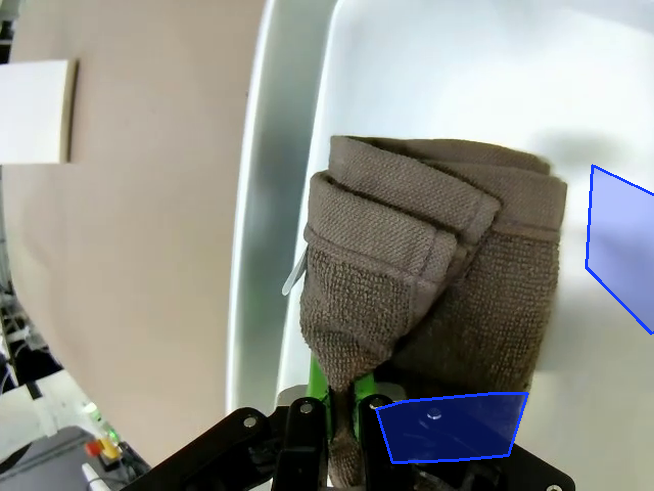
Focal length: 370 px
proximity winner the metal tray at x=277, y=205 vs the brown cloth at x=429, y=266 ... brown cloth
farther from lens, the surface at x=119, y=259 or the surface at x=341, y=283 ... surface at x=119, y=259
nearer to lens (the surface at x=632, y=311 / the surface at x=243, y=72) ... surface at x=632, y=311
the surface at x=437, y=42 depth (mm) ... 118
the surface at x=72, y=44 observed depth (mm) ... 283
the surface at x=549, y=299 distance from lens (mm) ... 105
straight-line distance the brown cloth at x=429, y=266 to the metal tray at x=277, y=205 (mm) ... 74
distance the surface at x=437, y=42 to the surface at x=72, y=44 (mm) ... 380
